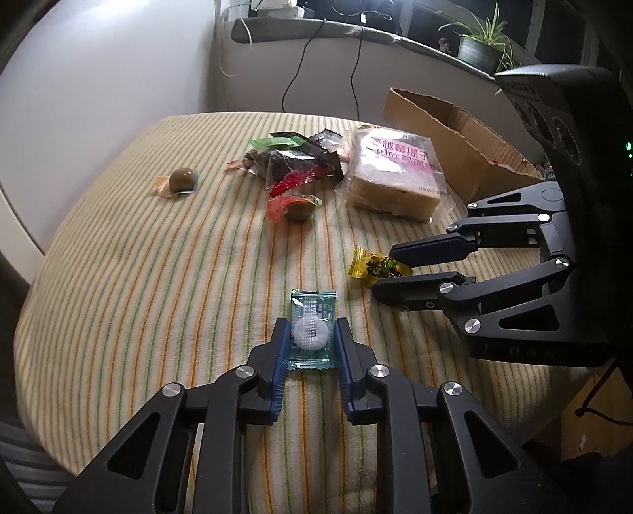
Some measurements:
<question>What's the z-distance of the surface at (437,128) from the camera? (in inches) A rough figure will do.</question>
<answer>About 10 in.</answer>
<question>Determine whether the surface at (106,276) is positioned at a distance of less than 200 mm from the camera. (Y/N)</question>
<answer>Y</answer>
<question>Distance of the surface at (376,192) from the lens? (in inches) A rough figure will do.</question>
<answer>7 in.</answer>
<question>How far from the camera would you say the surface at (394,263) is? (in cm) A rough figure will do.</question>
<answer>Its depth is about 15 cm.</answer>
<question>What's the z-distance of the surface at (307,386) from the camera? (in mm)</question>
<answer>110 mm.</answer>
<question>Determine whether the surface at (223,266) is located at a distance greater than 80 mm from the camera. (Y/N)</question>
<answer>Y</answer>
